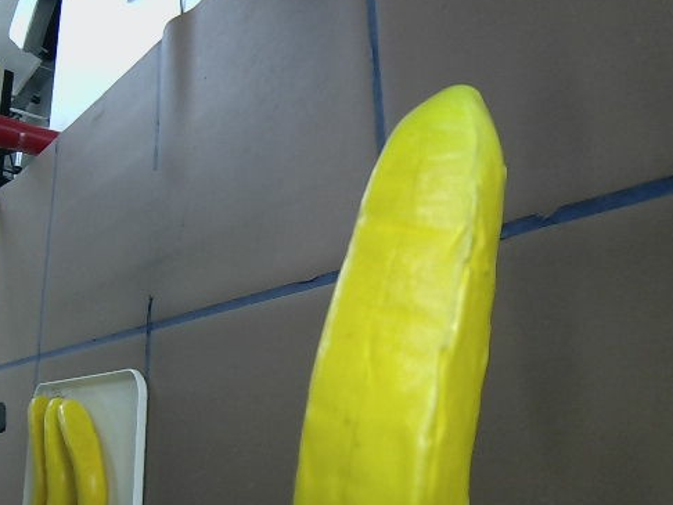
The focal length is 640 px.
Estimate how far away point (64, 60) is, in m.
1.548
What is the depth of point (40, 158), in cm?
124.0
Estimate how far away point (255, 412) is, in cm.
58.4
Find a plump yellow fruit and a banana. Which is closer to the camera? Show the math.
Plump yellow fruit: pixel (389, 430), depth ≈ 11.0 cm
Banana: pixel (38, 404), depth ≈ 95.4 cm
Compare the depths: 11.0 < 95.4
Closer to the camera: plump yellow fruit
